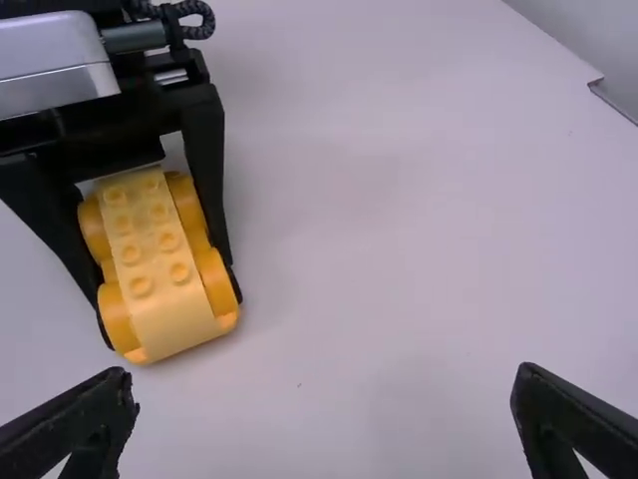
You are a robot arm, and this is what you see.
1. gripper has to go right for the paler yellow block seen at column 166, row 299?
No.
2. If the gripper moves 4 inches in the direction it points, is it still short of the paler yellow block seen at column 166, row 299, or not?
No.
